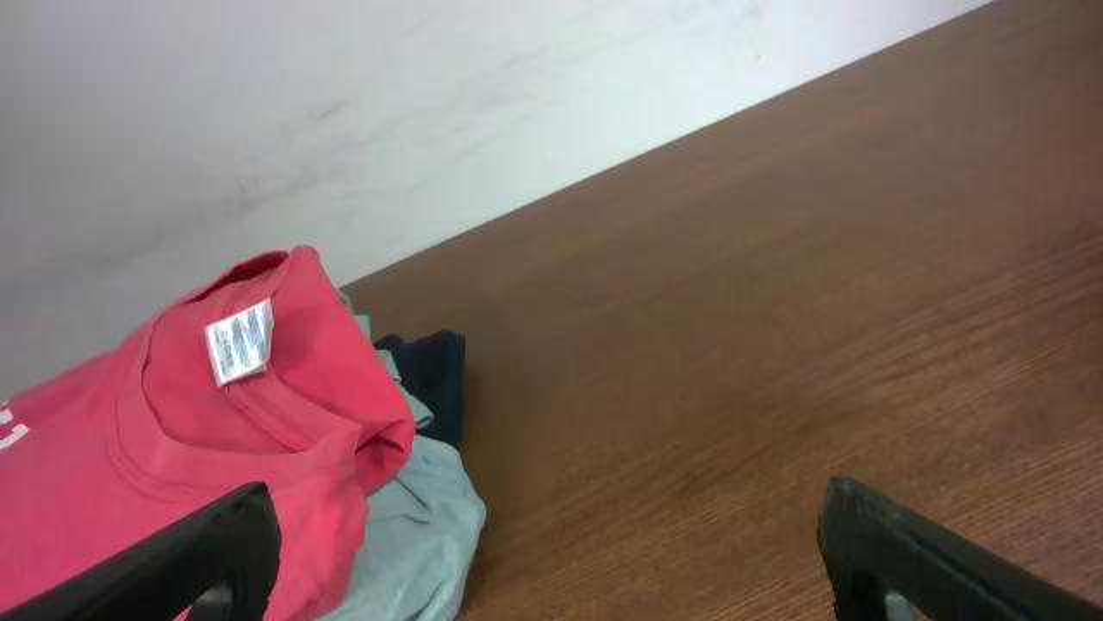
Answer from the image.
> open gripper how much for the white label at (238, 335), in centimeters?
Looks like 3.2cm.
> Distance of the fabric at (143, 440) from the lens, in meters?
Close to 0.237m.
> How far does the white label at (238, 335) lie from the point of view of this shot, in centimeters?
I'd estimate 27.3cm.
